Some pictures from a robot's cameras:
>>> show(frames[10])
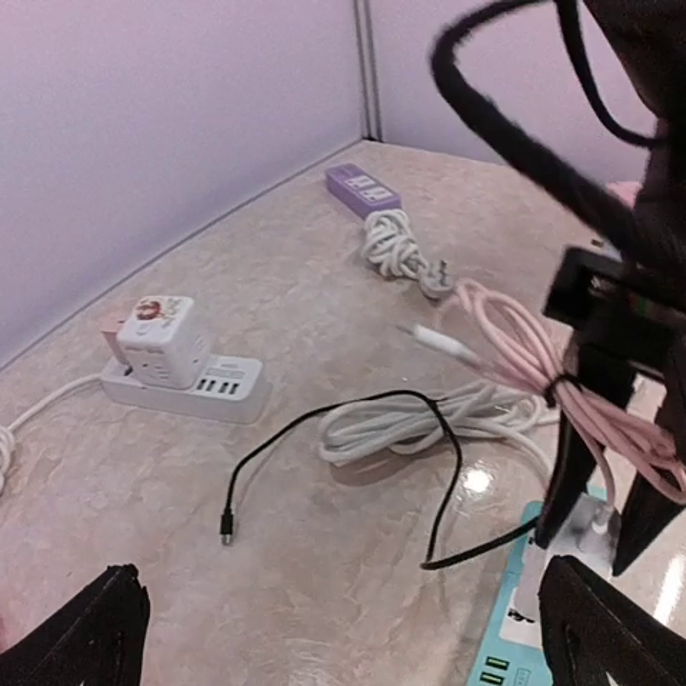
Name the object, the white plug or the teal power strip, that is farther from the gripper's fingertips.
the white plug
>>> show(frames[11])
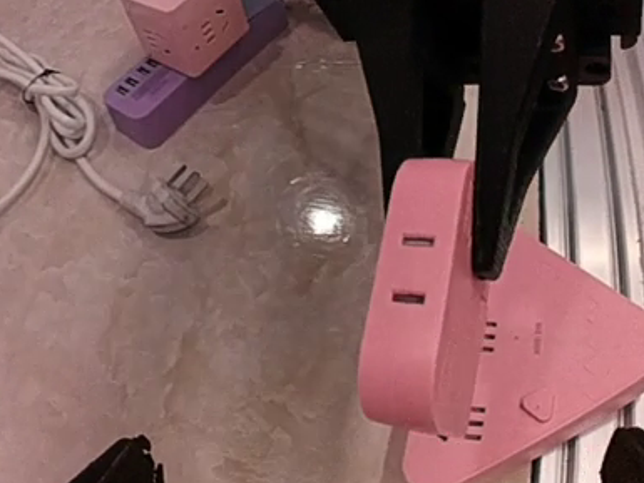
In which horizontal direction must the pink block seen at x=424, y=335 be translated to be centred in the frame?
left
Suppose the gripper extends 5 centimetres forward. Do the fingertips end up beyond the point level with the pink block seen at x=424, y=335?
yes
